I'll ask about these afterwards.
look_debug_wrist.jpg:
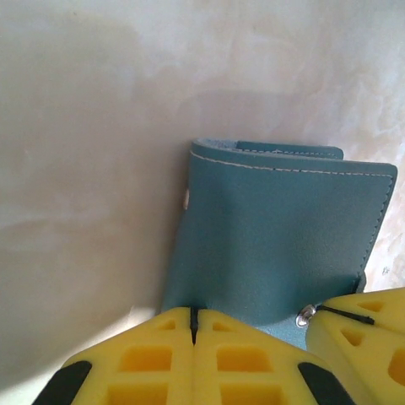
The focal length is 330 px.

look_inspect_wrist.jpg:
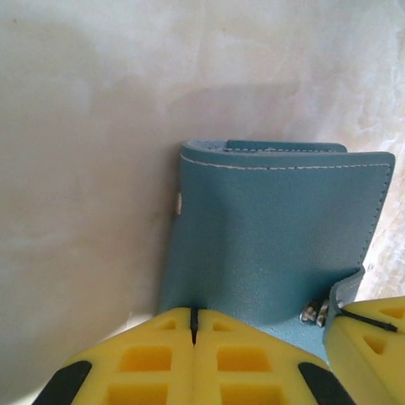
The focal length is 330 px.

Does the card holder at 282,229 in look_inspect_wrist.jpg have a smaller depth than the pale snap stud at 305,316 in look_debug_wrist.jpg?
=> Yes.
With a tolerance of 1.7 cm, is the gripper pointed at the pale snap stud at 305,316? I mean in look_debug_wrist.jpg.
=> No.
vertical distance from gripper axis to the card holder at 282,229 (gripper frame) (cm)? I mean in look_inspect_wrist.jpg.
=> 2.7 up
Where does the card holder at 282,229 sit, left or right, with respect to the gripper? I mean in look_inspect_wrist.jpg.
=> right
